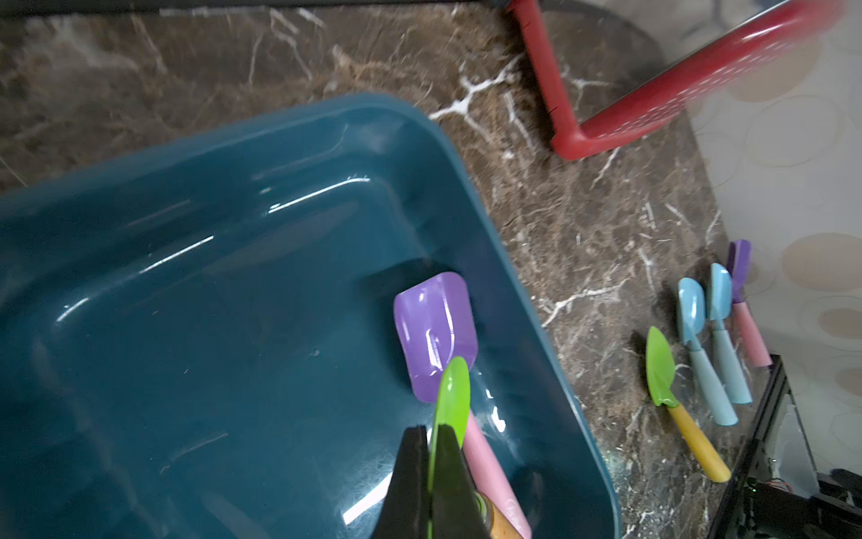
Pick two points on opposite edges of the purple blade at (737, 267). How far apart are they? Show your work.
Physical size ≈ 10.2 cm
Endpoints: (733, 302), (741, 240)
Size in the image = √((741 - 733)² + (302 - 240)²) = 63 px
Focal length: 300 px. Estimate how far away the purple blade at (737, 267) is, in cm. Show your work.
Depth = focal length × physical size / size in the image = 300 × 10.2 / 63 = 48.6 cm
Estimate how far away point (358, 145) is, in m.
0.197
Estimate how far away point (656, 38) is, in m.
0.241
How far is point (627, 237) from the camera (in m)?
0.405
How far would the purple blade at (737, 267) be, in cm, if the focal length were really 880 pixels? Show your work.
Depth = focal length × physical size / size in the image = 880 × 10.2 / 63 = 142.5 cm
